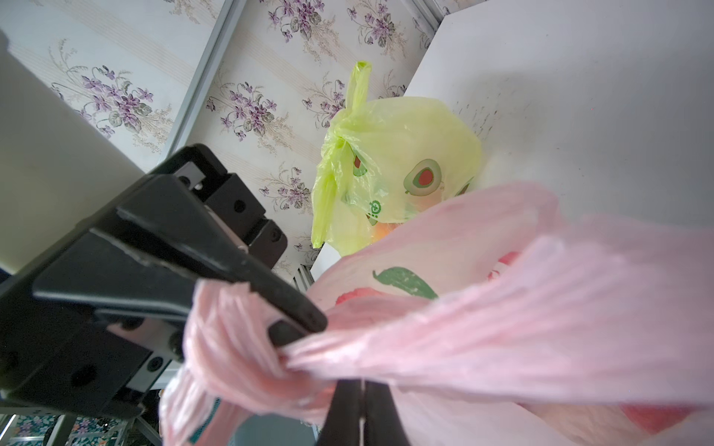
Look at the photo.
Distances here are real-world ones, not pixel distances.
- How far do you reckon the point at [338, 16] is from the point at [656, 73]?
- ~0.558 m.
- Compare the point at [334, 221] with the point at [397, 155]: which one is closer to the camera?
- The point at [397, 155].
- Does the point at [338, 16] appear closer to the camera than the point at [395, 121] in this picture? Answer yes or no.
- No.
